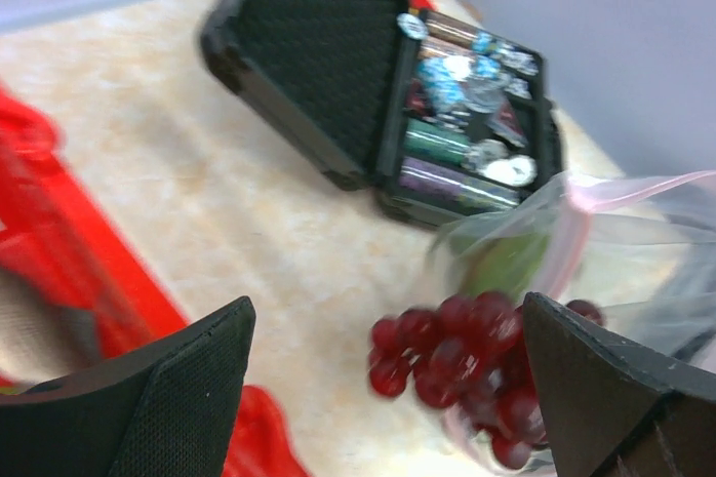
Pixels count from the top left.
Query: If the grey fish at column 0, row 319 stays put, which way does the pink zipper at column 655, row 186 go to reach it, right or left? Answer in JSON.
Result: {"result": "left"}
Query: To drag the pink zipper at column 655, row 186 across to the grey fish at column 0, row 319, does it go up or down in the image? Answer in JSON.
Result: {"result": "down"}
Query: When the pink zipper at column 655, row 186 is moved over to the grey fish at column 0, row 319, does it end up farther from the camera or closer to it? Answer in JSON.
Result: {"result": "farther"}
